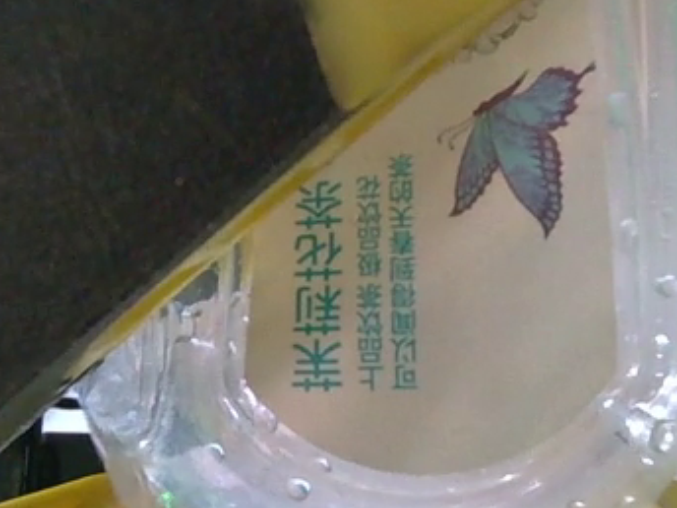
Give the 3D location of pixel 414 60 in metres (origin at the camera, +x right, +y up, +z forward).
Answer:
(0.004, 0.011, 0.044)

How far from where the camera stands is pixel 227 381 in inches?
2.76

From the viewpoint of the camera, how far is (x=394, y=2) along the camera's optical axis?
0.043 m

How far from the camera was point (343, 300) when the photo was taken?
6.9cm

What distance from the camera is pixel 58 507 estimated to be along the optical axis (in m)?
0.084

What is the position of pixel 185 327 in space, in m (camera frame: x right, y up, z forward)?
(-0.014, -0.007, 0.070)

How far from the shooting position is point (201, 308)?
7.0cm

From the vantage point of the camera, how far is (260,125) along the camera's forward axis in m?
0.044

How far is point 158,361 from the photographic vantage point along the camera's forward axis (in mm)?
71

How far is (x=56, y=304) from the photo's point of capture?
45 millimetres

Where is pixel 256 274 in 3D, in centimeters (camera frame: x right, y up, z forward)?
(-0.7, -0.2, 7.0)

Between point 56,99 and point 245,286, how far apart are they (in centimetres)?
3.0

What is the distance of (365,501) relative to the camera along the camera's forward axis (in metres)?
0.069
